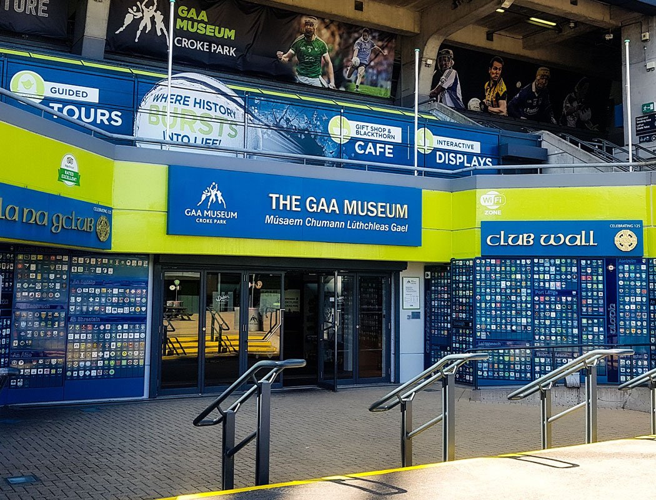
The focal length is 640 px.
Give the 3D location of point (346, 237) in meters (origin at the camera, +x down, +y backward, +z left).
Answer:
(-0.24, -11.81, -0.34)

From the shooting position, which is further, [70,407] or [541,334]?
[541,334]

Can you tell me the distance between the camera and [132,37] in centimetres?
1692

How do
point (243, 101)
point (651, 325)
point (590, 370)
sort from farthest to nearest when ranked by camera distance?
1. point (243, 101)
2. point (651, 325)
3. point (590, 370)

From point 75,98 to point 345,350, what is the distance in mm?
7611

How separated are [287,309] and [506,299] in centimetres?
423

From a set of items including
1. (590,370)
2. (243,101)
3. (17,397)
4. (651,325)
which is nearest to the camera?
(590,370)

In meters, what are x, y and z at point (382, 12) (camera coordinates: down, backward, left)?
(-7.44, -20.09, -1.69)

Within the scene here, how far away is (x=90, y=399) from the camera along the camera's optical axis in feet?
33.2

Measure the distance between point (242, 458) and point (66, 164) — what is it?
4.87 meters

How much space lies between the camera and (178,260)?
1079 cm

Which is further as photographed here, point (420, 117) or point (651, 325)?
point (420, 117)

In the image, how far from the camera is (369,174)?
39.8 feet

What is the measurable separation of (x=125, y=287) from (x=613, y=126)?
20.8 m

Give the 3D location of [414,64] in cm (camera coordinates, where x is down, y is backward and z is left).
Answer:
(-597, -2069, -279)

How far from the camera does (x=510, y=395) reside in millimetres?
6844

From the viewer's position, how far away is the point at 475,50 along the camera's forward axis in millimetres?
22359

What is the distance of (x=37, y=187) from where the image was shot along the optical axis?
845 cm

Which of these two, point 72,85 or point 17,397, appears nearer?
point 17,397

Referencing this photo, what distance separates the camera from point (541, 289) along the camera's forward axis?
472 inches

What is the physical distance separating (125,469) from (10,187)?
3.83 m

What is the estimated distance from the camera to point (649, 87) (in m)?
19.1

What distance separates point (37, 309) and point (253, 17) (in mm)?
11722
